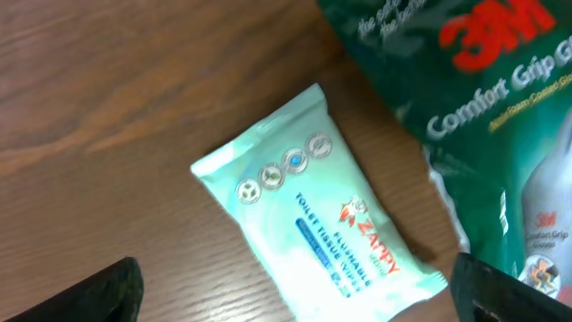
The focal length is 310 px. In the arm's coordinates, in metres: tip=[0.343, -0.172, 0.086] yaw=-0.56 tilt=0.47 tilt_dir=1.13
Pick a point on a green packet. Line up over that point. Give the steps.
Green packet: at (285, 180)
Spot straight below the gripper: (299, 235)
Offset right in the picture: about -0.009 m
Offset up in the picture: about 0.032 m
Picture right, in the arm's axes = (cos(yaw), sin(yaw)) = (cos(-0.56), sin(-0.56)) = (0.847, -0.531)
Picture up, in the arm's axes = (-sin(yaw), cos(yaw)) = (0.531, 0.847)
Move = offset right * picture right + offset up * picture up = -0.009 * (0.847, -0.531) + 0.032 * (0.531, 0.847) = (0.009, 0.032) m
Target = tip + move = (0.343, -0.172) + (0.009, 0.032) = (0.352, -0.140) m
Length of the move = sqrt(0.009^2 + 0.032^2) = 0.033 m
Lined up already (within 0.02 m)? 0.033 >= 0.02, so no
